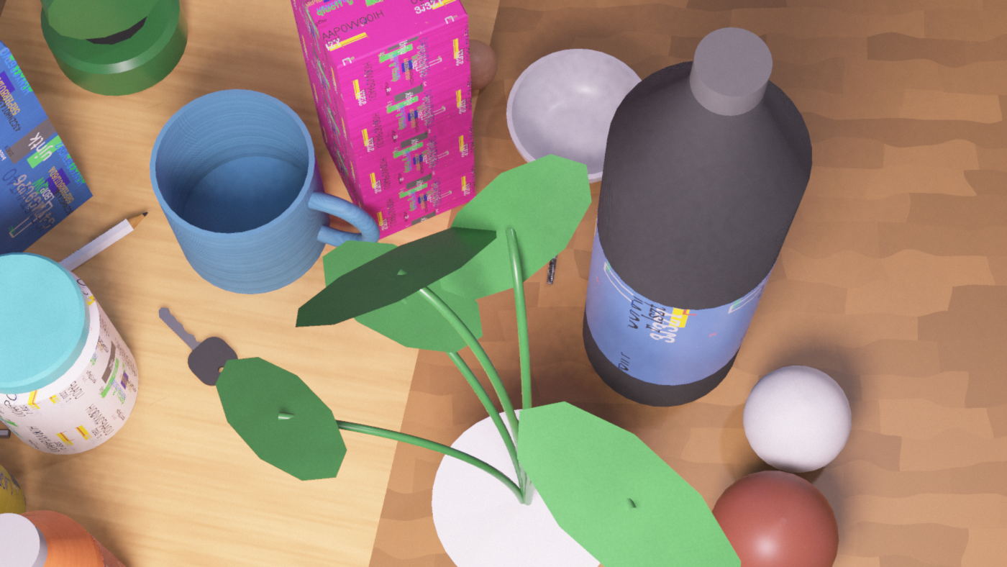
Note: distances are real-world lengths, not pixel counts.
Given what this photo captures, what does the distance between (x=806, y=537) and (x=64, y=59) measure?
495mm

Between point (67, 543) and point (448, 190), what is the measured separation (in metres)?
0.296

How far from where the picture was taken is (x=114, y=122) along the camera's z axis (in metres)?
0.962

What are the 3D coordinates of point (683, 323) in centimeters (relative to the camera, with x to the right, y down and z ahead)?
(8.5, 1.9, 77.2)

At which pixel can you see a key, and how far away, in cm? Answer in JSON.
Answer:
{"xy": [201, 352], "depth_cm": 90.7}

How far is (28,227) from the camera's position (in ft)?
3.005

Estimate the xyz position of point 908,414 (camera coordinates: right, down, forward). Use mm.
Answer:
(222, 72, 897)

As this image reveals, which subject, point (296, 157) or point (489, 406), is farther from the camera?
point (296, 157)

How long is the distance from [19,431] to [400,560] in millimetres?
210

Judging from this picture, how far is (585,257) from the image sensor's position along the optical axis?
3.055 feet

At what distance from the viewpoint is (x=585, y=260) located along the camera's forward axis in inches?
36.63

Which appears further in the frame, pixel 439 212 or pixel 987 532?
pixel 439 212

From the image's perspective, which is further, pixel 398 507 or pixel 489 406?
pixel 398 507

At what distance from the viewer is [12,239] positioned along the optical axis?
91.3 cm

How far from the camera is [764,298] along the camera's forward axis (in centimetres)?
92.2

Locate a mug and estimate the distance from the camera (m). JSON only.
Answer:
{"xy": [244, 188], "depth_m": 0.942}

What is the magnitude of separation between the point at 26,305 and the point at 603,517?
396mm

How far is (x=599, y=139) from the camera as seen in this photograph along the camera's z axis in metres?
0.953

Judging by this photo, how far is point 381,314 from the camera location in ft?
2.284
